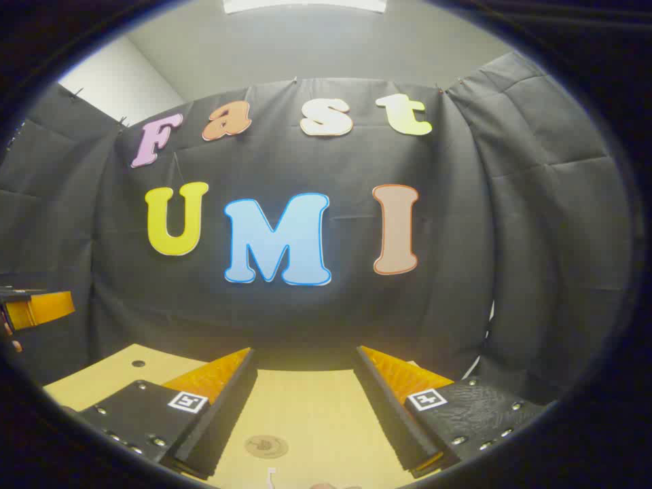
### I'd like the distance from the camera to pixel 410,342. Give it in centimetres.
approx. 66.6 centimetres

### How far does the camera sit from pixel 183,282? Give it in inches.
approx. 25.5 inches

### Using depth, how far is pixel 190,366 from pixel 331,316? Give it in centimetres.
approx. 52.9 centimetres

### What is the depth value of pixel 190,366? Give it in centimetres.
approx. 54.3 centimetres

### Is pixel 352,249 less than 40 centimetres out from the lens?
no

